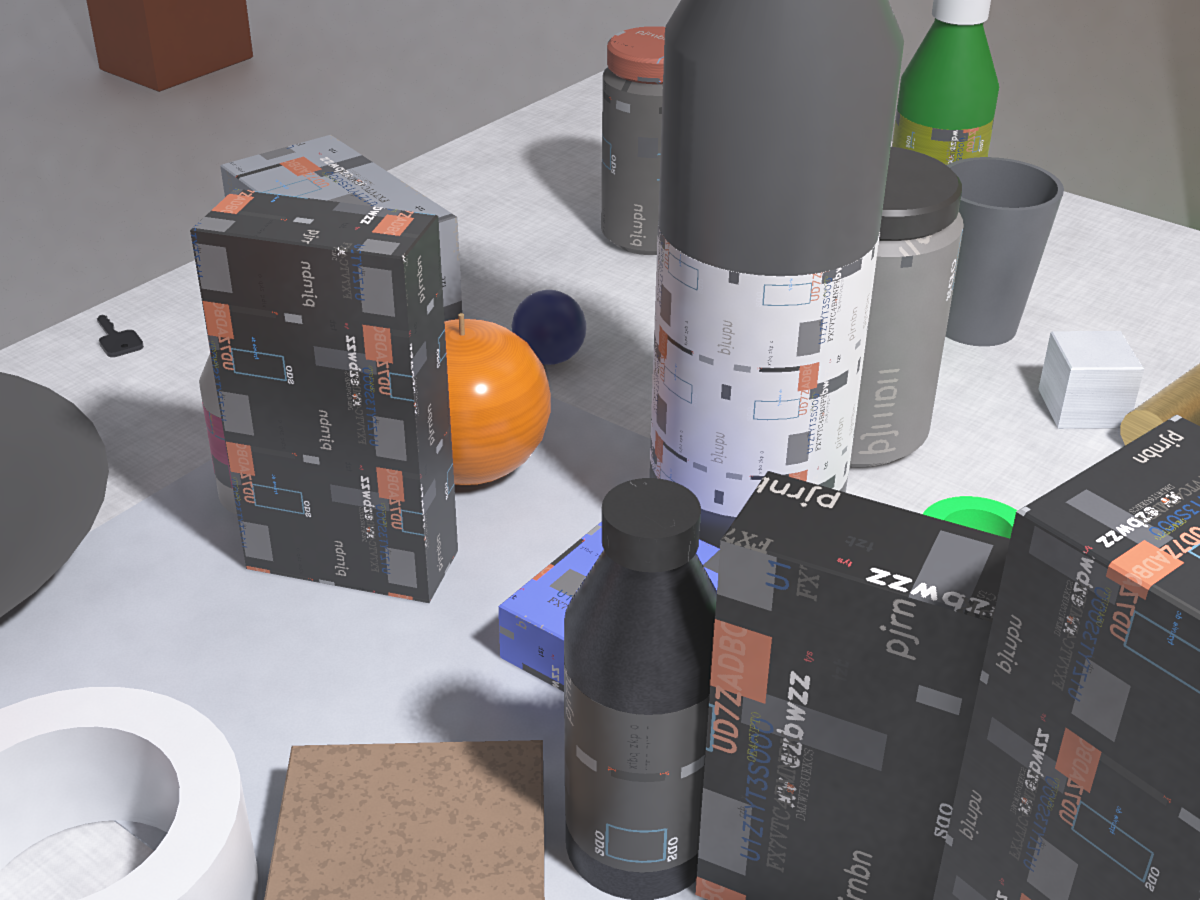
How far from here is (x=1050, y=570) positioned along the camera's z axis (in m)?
0.35

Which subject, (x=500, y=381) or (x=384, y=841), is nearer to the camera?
(x=384, y=841)

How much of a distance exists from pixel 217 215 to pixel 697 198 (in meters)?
0.18

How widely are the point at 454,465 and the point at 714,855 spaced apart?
242mm

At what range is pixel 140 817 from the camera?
0.54 metres

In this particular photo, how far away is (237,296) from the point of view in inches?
22.60

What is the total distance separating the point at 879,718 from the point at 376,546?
0.869ft

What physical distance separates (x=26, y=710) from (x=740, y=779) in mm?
249

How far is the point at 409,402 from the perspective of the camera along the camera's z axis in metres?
0.58

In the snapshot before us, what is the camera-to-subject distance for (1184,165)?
2623mm

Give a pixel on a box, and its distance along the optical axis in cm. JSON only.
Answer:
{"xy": [839, 694], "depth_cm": 43.7}

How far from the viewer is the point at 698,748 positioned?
0.48 meters

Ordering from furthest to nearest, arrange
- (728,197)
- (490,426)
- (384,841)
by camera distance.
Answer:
(490,426) > (728,197) > (384,841)

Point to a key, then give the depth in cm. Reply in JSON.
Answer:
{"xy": [118, 339], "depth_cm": 81.4}

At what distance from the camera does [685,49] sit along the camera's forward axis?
533 millimetres

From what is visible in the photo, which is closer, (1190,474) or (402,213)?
(1190,474)

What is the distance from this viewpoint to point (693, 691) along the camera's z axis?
18.25 inches

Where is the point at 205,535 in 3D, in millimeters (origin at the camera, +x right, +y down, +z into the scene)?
(-179, 39, 678)

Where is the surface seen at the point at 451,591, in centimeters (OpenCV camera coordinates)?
(-6.4, 6.1, 64.8)
